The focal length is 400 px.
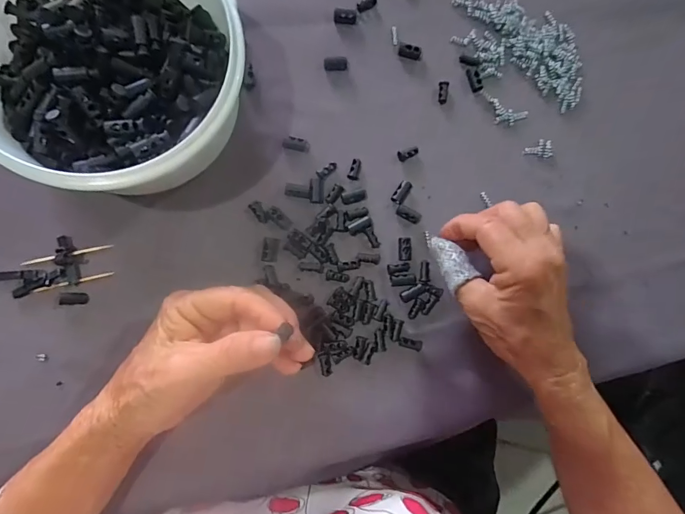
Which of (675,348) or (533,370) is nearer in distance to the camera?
(533,370)

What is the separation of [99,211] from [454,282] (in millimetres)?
260

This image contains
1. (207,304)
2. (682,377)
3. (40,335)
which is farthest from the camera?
(682,377)

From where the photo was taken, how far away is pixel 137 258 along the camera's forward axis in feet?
0.963

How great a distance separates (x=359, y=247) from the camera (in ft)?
1.020

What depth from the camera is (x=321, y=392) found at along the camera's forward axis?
0.981 ft

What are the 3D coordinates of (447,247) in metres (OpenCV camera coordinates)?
(0.076, -0.007, 0.287)

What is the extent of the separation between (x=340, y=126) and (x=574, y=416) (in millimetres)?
259

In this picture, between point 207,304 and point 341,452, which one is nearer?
point 207,304

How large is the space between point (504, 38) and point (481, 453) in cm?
40.8

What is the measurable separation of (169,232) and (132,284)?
0.046 meters

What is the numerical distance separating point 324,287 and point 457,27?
24.2 centimetres

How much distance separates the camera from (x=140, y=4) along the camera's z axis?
259mm

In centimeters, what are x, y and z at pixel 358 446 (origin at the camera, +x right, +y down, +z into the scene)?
(1.2, 14.2, 29.9)

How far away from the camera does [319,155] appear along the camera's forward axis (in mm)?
313

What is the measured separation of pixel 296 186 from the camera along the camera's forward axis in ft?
1.002

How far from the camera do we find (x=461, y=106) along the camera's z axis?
0.328m

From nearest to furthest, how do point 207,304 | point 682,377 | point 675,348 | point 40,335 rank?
1. point 207,304
2. point 40,335
3. point 675,348
4. point 682,377

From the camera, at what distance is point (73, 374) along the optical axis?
0.280 meters

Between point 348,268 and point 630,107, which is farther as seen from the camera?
point 630,107

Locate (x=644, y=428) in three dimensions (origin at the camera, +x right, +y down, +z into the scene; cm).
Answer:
(36.2, 20.6, 47.9)

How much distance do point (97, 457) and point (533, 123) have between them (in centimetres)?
39.6

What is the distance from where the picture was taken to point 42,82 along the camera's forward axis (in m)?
0.237
